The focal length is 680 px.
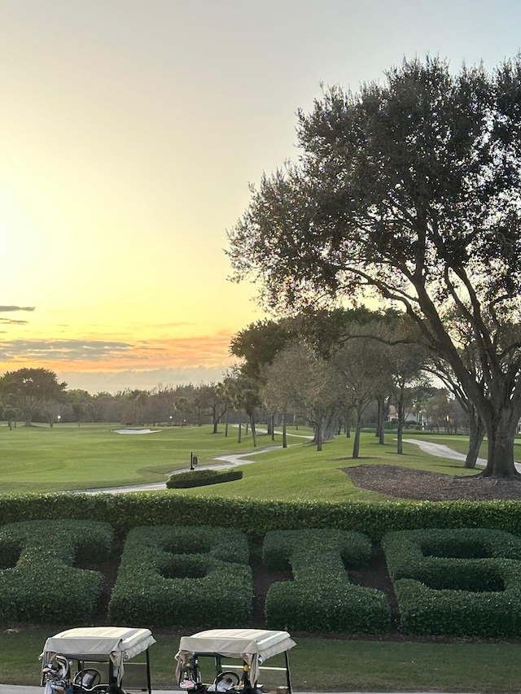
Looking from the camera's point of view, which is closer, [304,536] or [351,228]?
[304,536]

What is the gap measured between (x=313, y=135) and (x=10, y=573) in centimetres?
1936

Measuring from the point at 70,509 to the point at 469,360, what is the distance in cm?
2812

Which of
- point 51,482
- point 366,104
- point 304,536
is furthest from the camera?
point 51,482

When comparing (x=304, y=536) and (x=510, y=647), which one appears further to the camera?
(x=304, y=536)

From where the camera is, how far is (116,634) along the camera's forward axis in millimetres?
7801

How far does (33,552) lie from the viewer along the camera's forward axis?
47.4 ft

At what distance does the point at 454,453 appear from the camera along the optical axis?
61.8m

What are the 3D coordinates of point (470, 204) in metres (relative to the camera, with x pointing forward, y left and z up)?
(25.30, -7.87, 5.32)

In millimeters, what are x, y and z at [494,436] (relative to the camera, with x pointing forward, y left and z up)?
(27000, -9337, -3572)

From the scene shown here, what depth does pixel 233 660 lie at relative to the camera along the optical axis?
855 cm

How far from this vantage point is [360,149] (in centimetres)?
2466

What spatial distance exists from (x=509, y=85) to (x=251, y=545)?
59.6ft

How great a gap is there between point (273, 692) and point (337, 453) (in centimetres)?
4426

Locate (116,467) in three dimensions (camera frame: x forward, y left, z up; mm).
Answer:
(56719, 12041, -10097)

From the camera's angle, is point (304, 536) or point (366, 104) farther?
point (366, 104)

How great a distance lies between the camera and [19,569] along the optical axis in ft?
44.9

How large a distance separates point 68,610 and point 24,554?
233 cm

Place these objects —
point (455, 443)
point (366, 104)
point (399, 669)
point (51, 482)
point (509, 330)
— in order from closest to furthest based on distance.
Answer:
point (399, 669) → point (366, 104) → point (509, 330) → point (51, 482) → point (455, 443)

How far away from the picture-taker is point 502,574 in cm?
1363

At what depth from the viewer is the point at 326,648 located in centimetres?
1150

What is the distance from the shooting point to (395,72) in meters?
24.7

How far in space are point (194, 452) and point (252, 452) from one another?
684 centimetres
